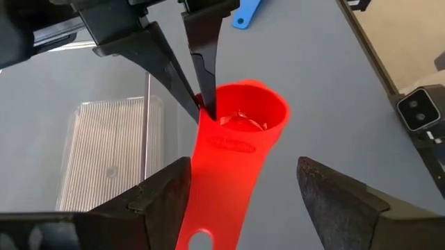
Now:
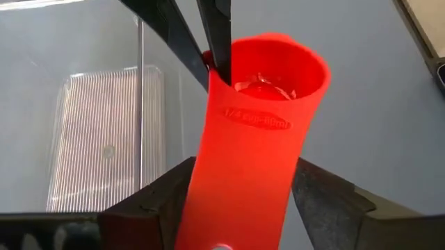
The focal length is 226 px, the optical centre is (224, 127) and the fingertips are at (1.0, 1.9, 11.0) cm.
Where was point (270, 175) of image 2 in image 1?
[240, 188]
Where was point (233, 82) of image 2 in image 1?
[218, 117]
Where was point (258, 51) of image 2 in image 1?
[240, 94]
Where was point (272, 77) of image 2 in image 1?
[248, 113]
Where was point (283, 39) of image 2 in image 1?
[258, 86]
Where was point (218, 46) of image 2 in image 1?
[206, 94]
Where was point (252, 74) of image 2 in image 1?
[233, 110]
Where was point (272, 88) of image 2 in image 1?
[248, 121]
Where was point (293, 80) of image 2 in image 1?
[263, 115]
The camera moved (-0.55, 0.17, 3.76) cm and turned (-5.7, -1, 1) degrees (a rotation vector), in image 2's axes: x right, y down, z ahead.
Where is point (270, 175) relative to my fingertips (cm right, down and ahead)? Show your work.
Same point in image 1: (240, 188)
Lens distortion: small
Corrected for the turn = (240, 188) rotated by (5.7, 1, -1) degrees = (244, 164)
Parallax in x = 244 - 270 = -26 px
Pixels from centre = 244 - 224 = 20 px
Depth = (focal length * move right - pixels from centre * move ahead) / parallax = (226 * (-0.55) - 20 * 3.76) / (-26) = (-124.3 - 75.2) / (-26) = -199.5 / (-26) = 7.7 cm
Right of the camera = (x - centre x) * depth / focal length = (270 - 224) * 7.7 / 226 = 1.6 cm
Down from the camera = (y - centre y) * depth / focal length = (175 - 127) * 7.7 / 226 = 1.6 cm
From the fingertips = (right, down, depth) - fingertips = (1.6, 1.6, 7.7) - (1.0, 1.9, 11.0) = (0.6, -0.3, -3.3) cm
Would the fingertips close on that exact spot? maybe
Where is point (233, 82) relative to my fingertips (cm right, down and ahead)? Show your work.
Same point in image 1: (218, 117)
Lens distortion: small
Corrected for the turn = (218, 117) rotated by (5.7, 1, -1) degrees = (222, 94)
Parallax in y = 94 - 82 = 12 px
Pixels from centre = 94 - 127 = -33 px
Depth = (focal length * move down - pixels from centre * move ahead) / parallax = (226 * 0.17 - (-33) * 3.76) / 12 = (38.42 - (-124.08)) / 12 = 162.5 / 12 = 13.5 cm
Right of the camera = (x - centre x) * depth / focal length = (233 - 224) * 13.5 / 226 = 0.5 cm
Down from the camera = (y - centre y) * depth / focal length = (82 - 127) * 13.5 / 226 = -2.7 cm
From the fingertips = (right, down, depth) - fingertips = (0.5, -2.7, 13.5) - (1.0, 1.9, 11.0) = (-0.5, -4.6, 2.5) cm
Would the fingertips close on that exact spot? no
